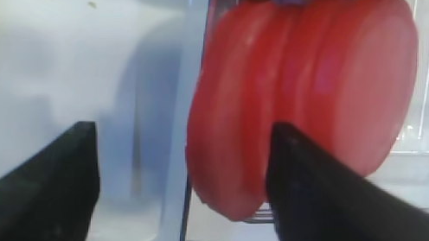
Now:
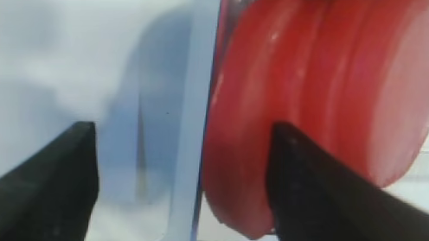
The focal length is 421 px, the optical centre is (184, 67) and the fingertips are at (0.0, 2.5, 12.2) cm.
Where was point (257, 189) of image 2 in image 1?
[236, 170]
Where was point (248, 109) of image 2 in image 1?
[226, 103]
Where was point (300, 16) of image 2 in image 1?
[272, 24]
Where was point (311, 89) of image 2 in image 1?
[282, 84]
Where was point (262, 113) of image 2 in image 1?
[238, 107]
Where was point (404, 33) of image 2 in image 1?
[363, 39]
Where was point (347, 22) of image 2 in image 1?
[312, 28]
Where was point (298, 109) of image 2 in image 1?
[271, 105]
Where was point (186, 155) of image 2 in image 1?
[177, 157]
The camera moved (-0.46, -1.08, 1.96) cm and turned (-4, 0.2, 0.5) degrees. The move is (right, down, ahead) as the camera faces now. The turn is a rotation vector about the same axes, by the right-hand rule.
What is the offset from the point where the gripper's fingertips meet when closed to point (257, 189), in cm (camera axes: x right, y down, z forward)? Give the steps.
Match in image 1: (236, 170)
Lens distortion: small
Corrected for the turn = (236, 170) rotated by (4, -0.2, -0.5) degrees = (235, 139)
Shift in y = 139 - 189 = -50 px
Pixels from centre = 139 - 67 = 72 px
Depth = (focal length × move down - pixels from centre × move ahead) / shift = (421 × (-1.08) - 72 × 1.96) / (-50) = (-454.68 - 141.12) / (-50) = -595.8 / (-50) = 11.9 cm
Right of the camera = (x - centre x) × depth / focal length = (257 - 184) × 11.9 / 421 = 2.1 cm
Down from the camera = (y - centre y) × depth / focal length = (189 - 67) × 11.9 / 421 = 3.4 cm
Offset = (right, down, depth) - fingertips = (2.1, 3.4, 11.9) - (0.0, 2.5, 12.2) = (2.1, 0.9, -0.3) cm
Between the fingers? maybe
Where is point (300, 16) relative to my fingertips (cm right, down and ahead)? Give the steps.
Match in image 1: (272, 24)
Lens distortion: small
Corrected for the turn = (272, 24) rotated by (4, -0.2, -0.5) degrees = (271, -7)
Shift in x = 271 - 300 = -29 px
Pixels from centre = 271 - 184 = 87 px
Depth = (focal length × move right - pixels from centre × move ahead) / shift = (421 × (-0.46) - 87 × 1.96) / (-29) = (-193.66 - 170.52) / (-29) = -364.18 / (-29) = 12.6 cm
Right of the camera = (x - centre x) × depth / focal length = (300 - 184) × 12.6 / 421 = 3.5 cm
Down from the camera = (y - centre y) × depth / focal length = (16 - 67) × 12.6 / 421 = -1.5 cm
Offset = (right, down, depth) - fingertips = (3.5, -1.5, 12.6) - (0.0, 2.5, 12.2) = (3.5, -4.0, 0.4) cm
Between the fingers? no
